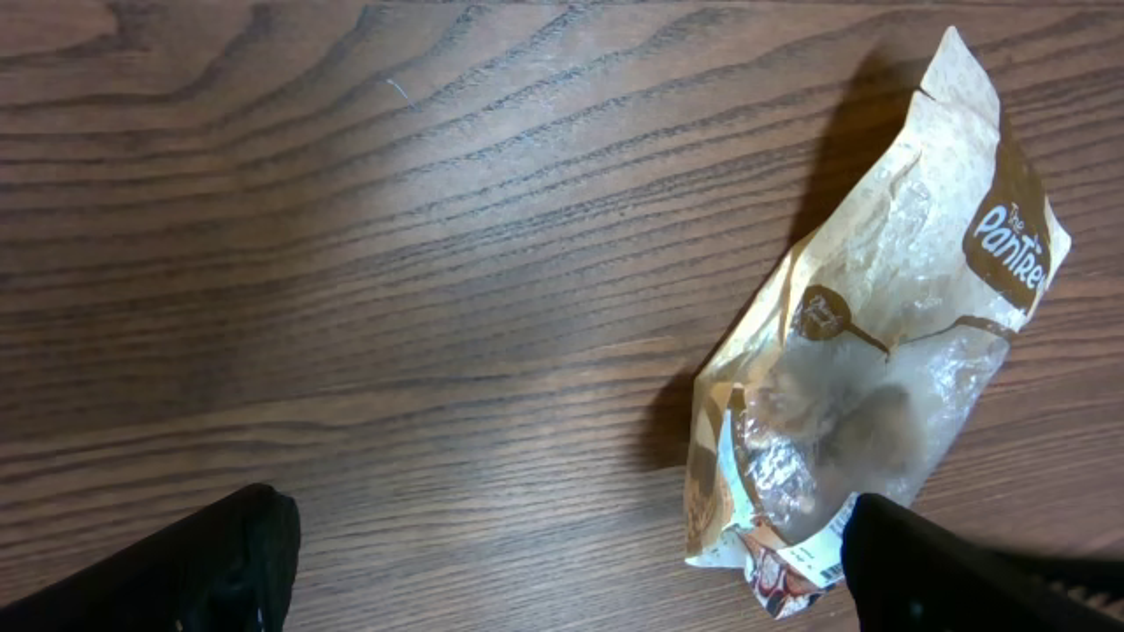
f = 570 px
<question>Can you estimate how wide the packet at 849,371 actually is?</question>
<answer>About 10.3 cm</answer>
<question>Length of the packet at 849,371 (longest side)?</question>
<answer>About 19.2 cm</answer>
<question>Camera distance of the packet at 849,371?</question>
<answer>About 22.8 cm</answer>
